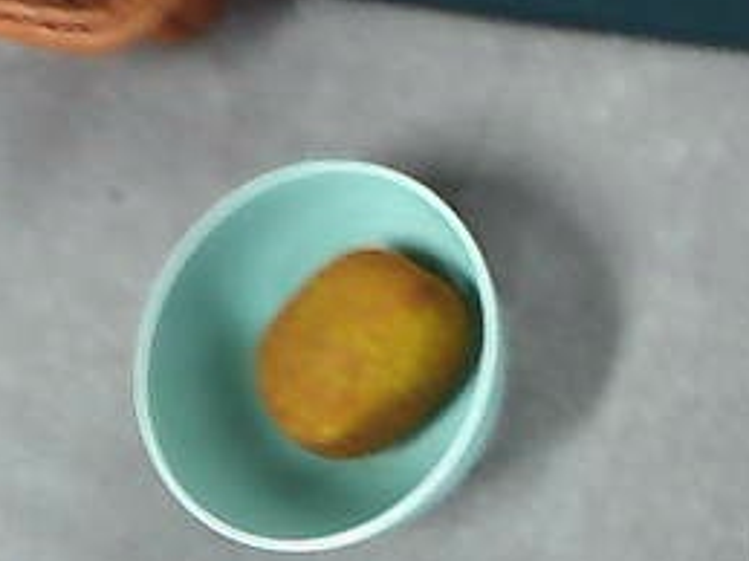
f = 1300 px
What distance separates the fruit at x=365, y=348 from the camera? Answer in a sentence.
The camera is 396 mm from the fruit at x=365, y=348.
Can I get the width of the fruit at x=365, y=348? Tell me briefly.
68 mm, roughly.
